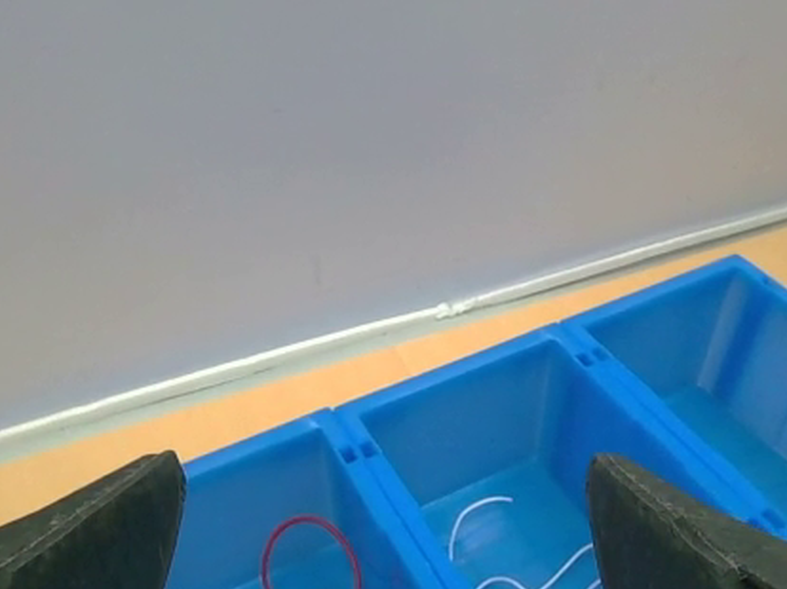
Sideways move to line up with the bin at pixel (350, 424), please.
Left by 0.027 metres

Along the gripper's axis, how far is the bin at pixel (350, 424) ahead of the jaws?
0.155 metres

